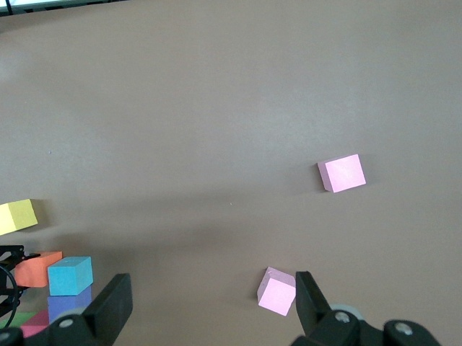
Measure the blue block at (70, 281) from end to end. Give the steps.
Real size ≈ 7.9 cm
Opposite edges: (69, 257), (72, 295)
Apparent size = √((72 - 69)² + (295 - 257)²) = 38 px
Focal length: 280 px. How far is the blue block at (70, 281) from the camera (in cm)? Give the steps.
Depth = focal length × real size / apparent size = 280 × 7.9 / 38 = 58.2 cm
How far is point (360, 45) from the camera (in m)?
0.562
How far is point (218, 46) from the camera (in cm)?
57.9
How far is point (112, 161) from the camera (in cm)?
60.6
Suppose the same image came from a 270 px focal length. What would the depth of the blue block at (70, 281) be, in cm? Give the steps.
Depth = focal length × real size / apparent size = 270 × 7.9 / 38 = 56.1 cm
